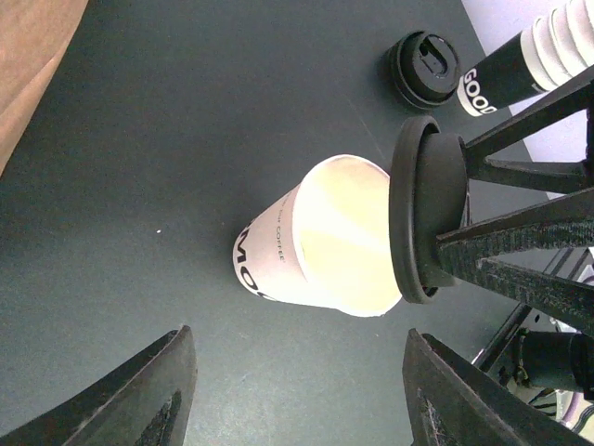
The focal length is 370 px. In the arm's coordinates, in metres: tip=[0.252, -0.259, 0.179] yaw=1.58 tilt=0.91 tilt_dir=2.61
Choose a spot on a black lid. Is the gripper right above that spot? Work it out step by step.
Black lid: pixel (423, 60)
Going straight down, the gripper lands at: (154, 340)
Gap right in the picture ~ 0.233 m
Gap up in the picture ~ 0.291 m
Picture right, in the arm's axes = (cos(yaw), sin(yaw)) = (cos(1.58), sin(1.58)) = (-0.009, 1.000)
Picture up, in the arm's axes = (-sin(yaw), cos(yaw)) = (-1.000, -0.009)
Move = gap right * picture right + gap up * picture up = 0.233 * (-0.009, 1.000) + 0.291 * (-1.000, -0.009) = (-0.293, 0.230) m
Goal = tip + move = (0.252, -0.259) + (-0.293, 0.230) = (-0.041, -0.029) m
Length of the move = sqrt((-0.293)**2 + 0.230**2) = 0.372 m
Lined up (within 0.02 m)? 0.372 >= 0.02, so no
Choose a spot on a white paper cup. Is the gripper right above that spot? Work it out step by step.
White paper cup: pixel (343, 214)
Going straight down, the gripper lands at: (154, 340)
Gap right in the picture ~ 0.065 m
Gap up in the picture ~ 0.066 m
Picture right, in the arm's axes = (cos(yaw), sin(yaw)) = (cos(1.58), sin(1.58)) = (-0.009, 1.000)
Picture up, in the arm's axes = (-sin(yaw), cos(yaw)) = (-1.000, -0.009)
Move = gap right * picture right + gap up * picture up = 0.065 * (-0.009, 1.000) + 0.066 * (-1.000, -0.009) = (-0.067, 0.064) m
Goal = tip + move = (0.252, -0.259) + (-0.067, 0.064) = (0.185, -0.195) m
Length of the move = sqrt((-0.067)**2 + 0.064**2) = 0.093 m
Lined up (within 0.02 m)? 0.093 >= 0.02, so no
